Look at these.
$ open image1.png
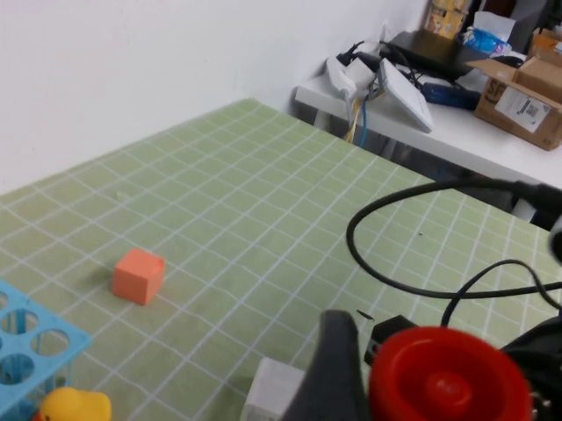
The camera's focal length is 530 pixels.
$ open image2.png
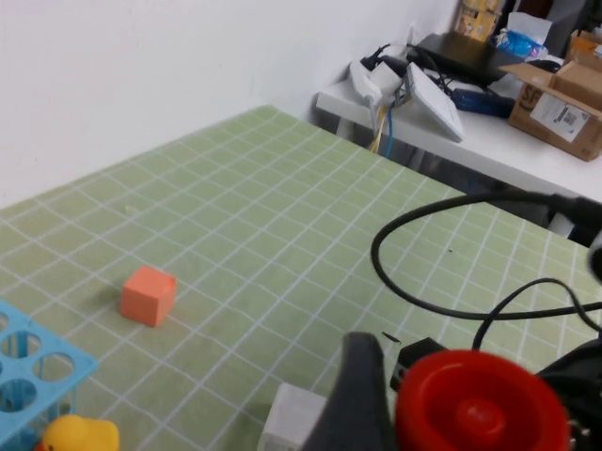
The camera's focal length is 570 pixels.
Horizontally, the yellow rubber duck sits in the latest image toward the left.
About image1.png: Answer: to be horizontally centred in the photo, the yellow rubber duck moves right.
